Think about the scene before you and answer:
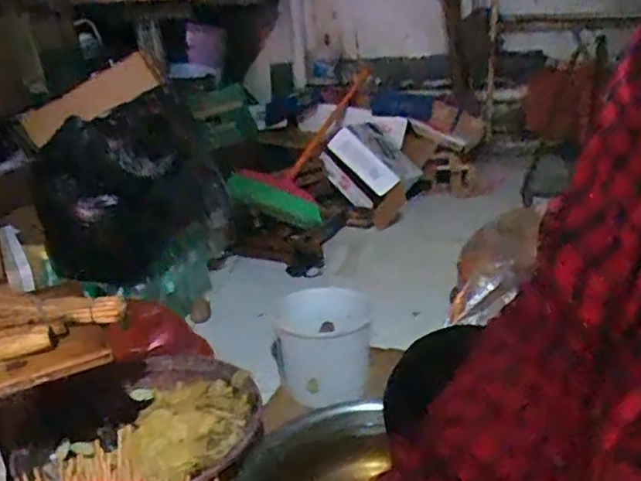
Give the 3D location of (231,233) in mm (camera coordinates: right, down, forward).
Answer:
(-224, -17, 1550)

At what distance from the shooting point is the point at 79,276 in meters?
1.158

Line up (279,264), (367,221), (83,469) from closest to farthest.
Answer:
(83,469)
(279,264)
(367,221)

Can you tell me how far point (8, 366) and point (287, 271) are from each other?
0.981 metres

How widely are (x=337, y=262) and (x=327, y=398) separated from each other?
68.0 cm

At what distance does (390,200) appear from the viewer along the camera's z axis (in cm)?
190.6

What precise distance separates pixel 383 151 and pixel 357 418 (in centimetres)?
114.1

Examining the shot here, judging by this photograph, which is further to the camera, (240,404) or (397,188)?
(397,188)

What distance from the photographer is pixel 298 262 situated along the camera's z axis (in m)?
1.699

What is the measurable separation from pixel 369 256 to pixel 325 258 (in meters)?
0.182

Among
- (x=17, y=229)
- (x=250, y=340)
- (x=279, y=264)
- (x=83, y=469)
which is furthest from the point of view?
(x=279, y=264)

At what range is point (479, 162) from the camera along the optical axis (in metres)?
2.039

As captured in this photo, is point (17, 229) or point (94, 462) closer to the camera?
point (94, 462)

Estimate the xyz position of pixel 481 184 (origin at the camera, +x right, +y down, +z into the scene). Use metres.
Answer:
(0.529, -0.185, 2.021)

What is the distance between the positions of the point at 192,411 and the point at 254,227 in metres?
0.735

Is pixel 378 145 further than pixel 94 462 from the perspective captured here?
Yes

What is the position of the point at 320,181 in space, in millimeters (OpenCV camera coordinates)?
(0, -172, 1783)

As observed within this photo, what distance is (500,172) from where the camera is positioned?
2.023m

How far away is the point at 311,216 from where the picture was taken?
171.8 cm

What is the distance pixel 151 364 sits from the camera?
3.446ft

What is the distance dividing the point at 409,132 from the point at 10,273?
1.238m

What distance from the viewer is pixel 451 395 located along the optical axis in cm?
31.5

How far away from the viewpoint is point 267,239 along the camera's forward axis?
1625mm
